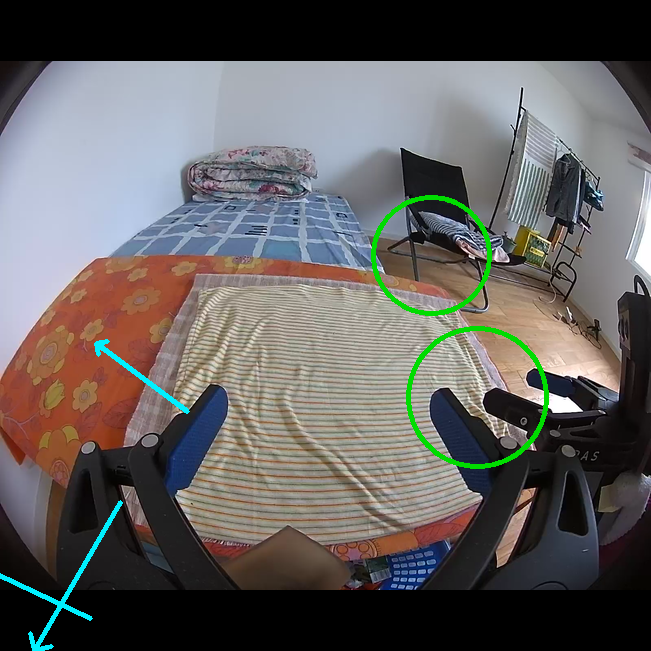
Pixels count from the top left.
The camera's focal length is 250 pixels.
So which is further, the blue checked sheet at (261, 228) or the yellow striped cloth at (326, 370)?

The blue checked sheet lies farther out.

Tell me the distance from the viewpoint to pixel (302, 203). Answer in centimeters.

Roughly 132.7 cm from the viewpoint.

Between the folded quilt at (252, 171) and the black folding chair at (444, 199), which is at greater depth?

It's the black folding chair.

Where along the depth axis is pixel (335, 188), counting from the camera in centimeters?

Maybe 168.7 cm.

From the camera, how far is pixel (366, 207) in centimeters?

177.9 cm or so.

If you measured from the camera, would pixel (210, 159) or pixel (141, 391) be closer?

Pixel (141, 391) is closest.

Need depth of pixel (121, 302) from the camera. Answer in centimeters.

About 43.7 cm.

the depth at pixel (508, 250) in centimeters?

It's 153.8 cm away.

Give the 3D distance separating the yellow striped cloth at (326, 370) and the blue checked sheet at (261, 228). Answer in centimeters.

I'd say 73.4 cm.

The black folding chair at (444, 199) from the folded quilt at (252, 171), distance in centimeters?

I'd say 124.2 cm.

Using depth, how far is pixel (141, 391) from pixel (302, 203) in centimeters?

129.4 cm or so.

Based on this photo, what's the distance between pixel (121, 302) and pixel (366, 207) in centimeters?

Close to 175.3 cm.

